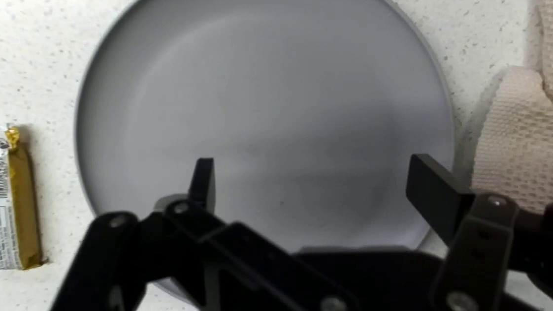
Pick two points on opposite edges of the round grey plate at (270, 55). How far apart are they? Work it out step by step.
Real span ≈ 26.2 cm
Edges: (89, 65), (453, 134)
Span in pixels = √((453 - 89)² + (134 - 65)²) = 370 px
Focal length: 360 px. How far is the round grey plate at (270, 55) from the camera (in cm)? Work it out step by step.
Distance from the camera = focal length · real span / span in pixels = 360 · 26.2 / 370 = 25.5 cm
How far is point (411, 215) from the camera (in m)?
0.264
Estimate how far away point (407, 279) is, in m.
0.087
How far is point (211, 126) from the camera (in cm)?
26.6
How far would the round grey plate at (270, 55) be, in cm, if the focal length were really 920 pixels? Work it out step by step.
Distance from the camera = focal length · real span / span in pixels = 920 · 26.2 / 370 = 65.1 cm
